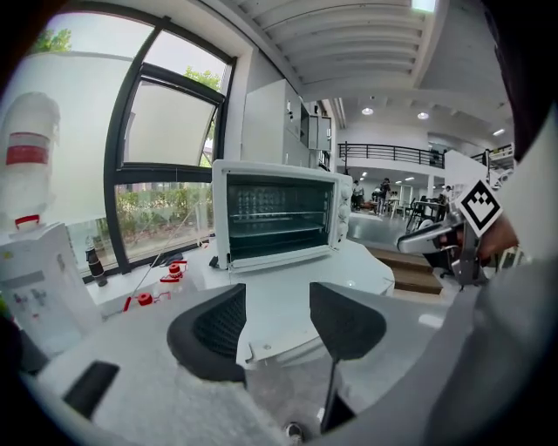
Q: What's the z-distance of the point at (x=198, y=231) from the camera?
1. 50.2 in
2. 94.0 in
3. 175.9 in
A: 1
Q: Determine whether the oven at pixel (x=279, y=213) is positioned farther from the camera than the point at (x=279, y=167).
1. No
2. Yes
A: 2
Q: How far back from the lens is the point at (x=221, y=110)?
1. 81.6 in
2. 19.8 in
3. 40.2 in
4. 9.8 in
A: 3
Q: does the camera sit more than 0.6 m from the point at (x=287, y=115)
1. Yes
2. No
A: 1
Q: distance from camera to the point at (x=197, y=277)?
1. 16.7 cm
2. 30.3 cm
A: 2
